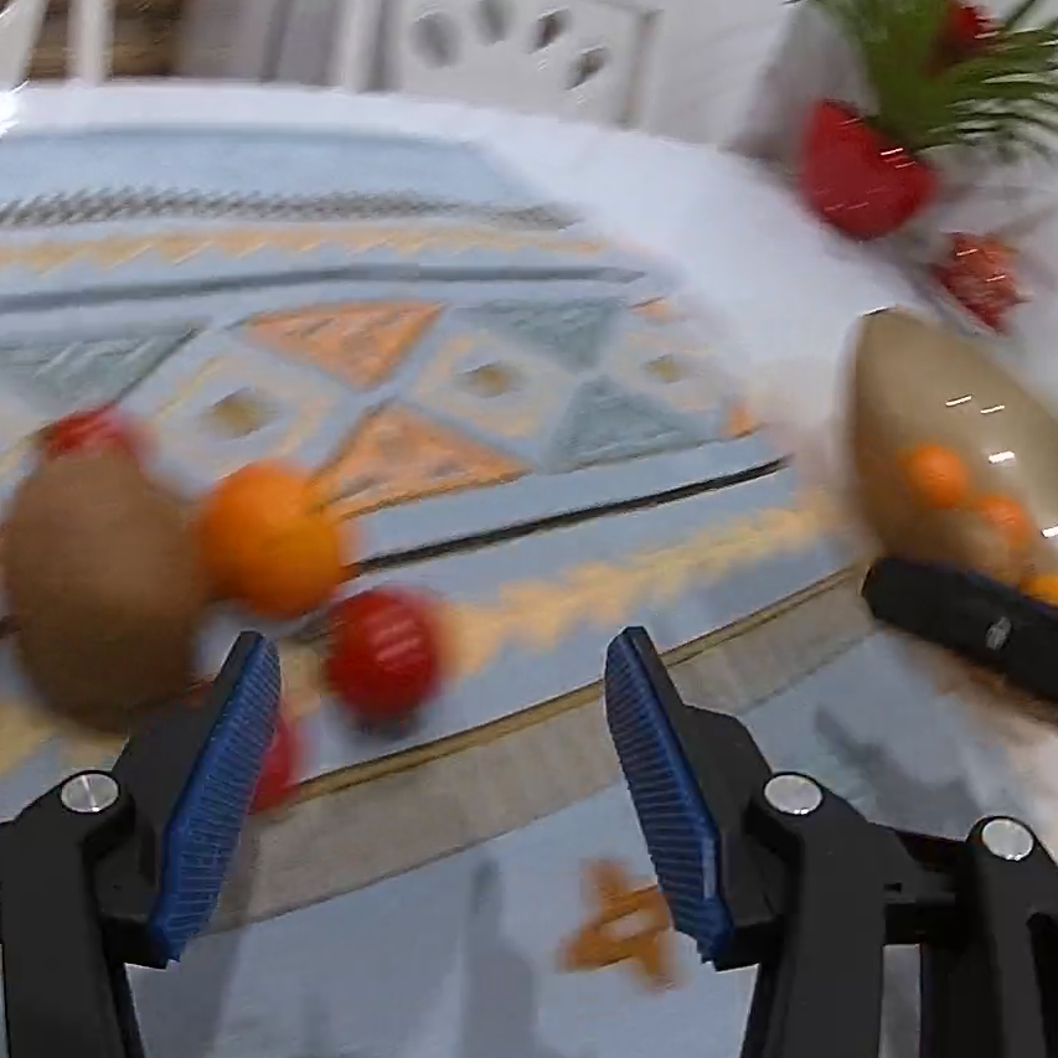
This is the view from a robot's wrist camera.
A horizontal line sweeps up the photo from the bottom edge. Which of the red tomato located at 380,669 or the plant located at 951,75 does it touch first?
the red tomato
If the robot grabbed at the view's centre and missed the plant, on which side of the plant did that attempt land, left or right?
left
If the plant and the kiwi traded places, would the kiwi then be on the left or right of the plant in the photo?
right
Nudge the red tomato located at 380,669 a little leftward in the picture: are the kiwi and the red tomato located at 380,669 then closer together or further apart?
closer together
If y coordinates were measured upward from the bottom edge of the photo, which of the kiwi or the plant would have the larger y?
the plant
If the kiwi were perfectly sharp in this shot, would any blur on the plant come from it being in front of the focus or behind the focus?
behind the focus
